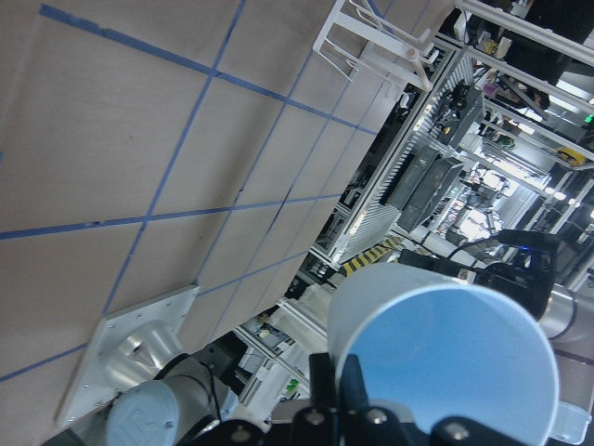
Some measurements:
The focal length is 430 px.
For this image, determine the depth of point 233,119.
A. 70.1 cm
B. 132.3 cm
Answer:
A.
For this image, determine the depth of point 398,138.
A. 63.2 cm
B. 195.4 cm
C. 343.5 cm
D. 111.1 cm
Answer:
B.
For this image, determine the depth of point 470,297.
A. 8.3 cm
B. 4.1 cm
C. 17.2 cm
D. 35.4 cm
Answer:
C.
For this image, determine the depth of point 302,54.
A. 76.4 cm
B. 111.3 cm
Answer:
A.
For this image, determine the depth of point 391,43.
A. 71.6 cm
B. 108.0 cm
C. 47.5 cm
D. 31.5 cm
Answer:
A.
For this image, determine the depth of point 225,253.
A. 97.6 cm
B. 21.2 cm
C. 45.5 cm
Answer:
A.
